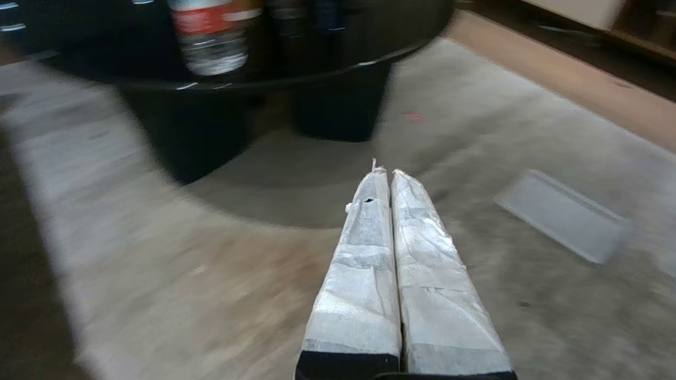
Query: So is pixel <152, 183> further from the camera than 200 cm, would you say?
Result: No.
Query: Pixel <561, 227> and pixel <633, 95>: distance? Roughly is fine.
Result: Roughly 81 cm.
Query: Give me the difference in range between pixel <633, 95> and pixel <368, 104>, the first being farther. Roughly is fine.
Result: Roughly 34 cm.
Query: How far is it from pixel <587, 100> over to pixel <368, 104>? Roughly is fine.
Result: Roughly 86 cm.
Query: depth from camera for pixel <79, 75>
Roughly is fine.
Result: Roughly 59 cm.
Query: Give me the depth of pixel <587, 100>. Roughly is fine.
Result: Roughly 138 cm.
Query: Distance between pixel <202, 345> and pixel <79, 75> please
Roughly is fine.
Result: Roughly 50 cm.
